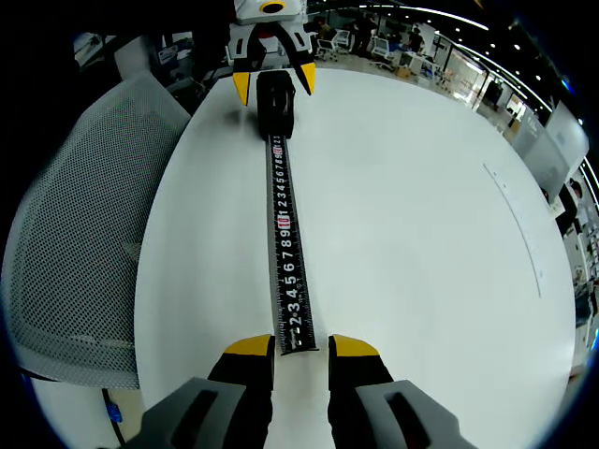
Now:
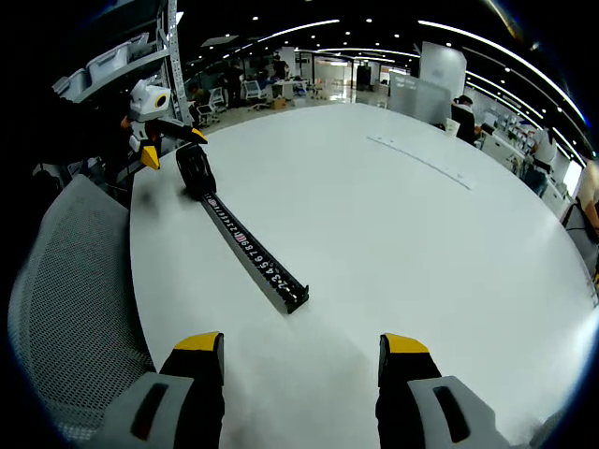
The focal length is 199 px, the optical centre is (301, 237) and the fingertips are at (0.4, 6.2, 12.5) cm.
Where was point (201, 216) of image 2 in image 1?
[258, 162]
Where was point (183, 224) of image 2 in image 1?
[236, 161]
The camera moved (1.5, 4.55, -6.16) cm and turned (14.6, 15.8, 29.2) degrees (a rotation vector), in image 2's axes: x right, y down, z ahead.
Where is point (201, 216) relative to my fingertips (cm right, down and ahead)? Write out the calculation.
Match in image 1: (258, 162)
Lens distortion: small
Without the rotation = (258, 162) rotated by (-14.6, -15.8, -29.2) degrees = (179, 255)
Parallax in y = 255 - 216 = 39 px
Pixels from centre = 255 - 237 = 18 px
Depth = (focal length · move down - pixels from centre · move ahead) / parallax = (199 · 4.55 - 18 · (-6.16)) / 39 = (905.45 - (-110.88)) / 39 = 1016.33 / 39 = 26.1 cm
Right of the camera ≈ -14.5 cm
Down from the camera ≈ -3.1 cm
Offset = (right, down, depth) - fingertips = (-14.5, -3.1, 26.1) - (0.4, 6.2, 12.5) = (-14.9, -9.3, 13.6) cm
Between the fingers? no
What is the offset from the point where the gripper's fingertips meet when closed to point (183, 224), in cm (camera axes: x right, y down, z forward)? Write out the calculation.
Match in image 1: (236, 161)
Lens distortion: noticeable, but triangulation still works here
Without the rotation = (236, 161) rotated by (-14.6, -15.8, -29.2) degrees = (153, 266)
Parallax in y = 266 - 224 = 42 px
Pixels from centre = 266 - 237 = 29 px
Depth = (focal length · move down - pixels from centre · move ahead) / parallax = (199 · 4.55 - 29 · (-6.16)) / 42 = (905.45 - (-178.64)) / 42 = 1084.09 / 42 = 25.8 cm
Right of the camera ≈ -17.6 cm
Down from the camera ≈ -2.0 cm
Offset = (right, down, depth) - fingertips = (-17.6, -2.0, 25.8) - (0.4, 6.2, 12.5) = (-18.0, -8.2, 13.3) cm
Between the fingers? no
